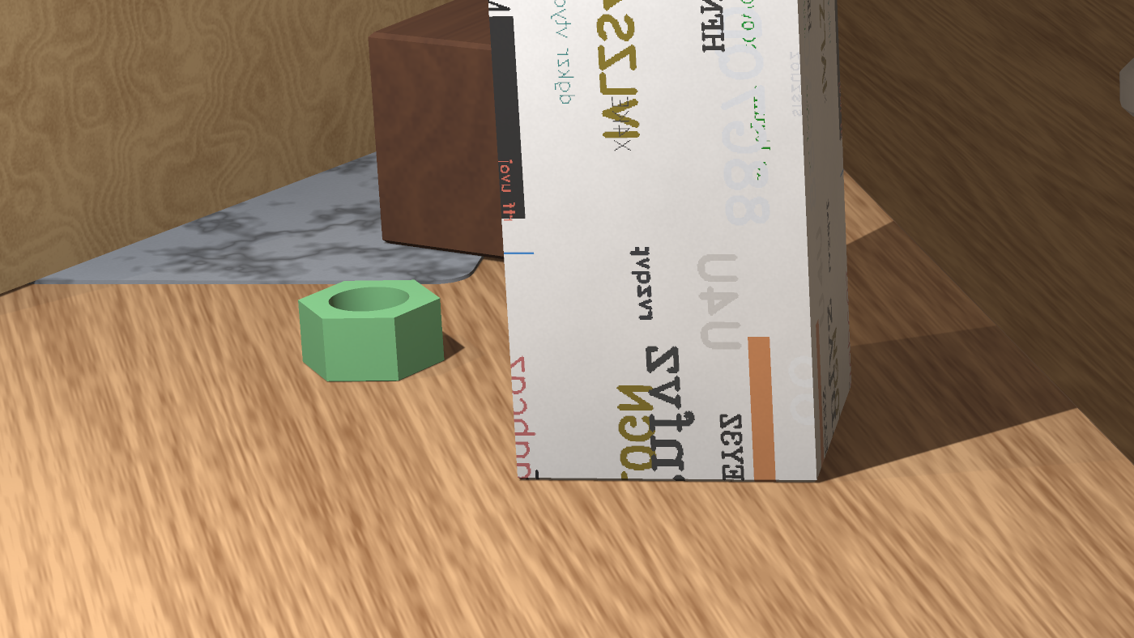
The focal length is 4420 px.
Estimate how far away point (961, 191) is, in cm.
405.5
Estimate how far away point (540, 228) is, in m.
1.02
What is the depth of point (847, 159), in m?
4.18
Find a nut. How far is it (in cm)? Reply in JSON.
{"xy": [371, 330], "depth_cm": 111.8}
